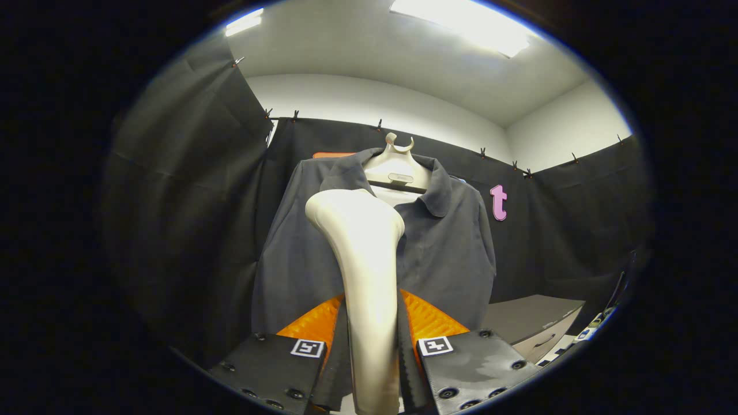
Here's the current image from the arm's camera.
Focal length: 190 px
<question>How much farther from the viewer is point (467, 127) than point (306, 286) (millimeters)? No need to be exact. Write numbers in words.</question>
<answer>One thousand eight hundred thirty-four millimetres</answer>
<question>distance camera the dark shirt at pixel (444, 253)
Give it in millimeters. No need to be exact. Write numbers in words.</question>
<answer>Three hundred forty millimetres</answer>
<question>what depth is the garment steamer at pixel (366, 271) at
Give it in millimeters. No need to be exact. Write numbers in words.</question>
<answer>One hundred fifteen millimetres</answer>
<question>I need the actual distance from the dark shirt at pixel (444, 253) to the garment steamer at pixel (366, 271), not the on-screen one. Give it in millimeters. No need to be exact. Write numbers in words.</question>
<answer>Two hundred sixty-nine millimetres</answer>
<question>Estimate, in the real 3D scene, the distance from point (424, 89) to point (467, 127). Give it in millimeters. No need to be exact. Write numbers in words.</question>
<answer>Eight hundred seventy-three millimetres</answer>
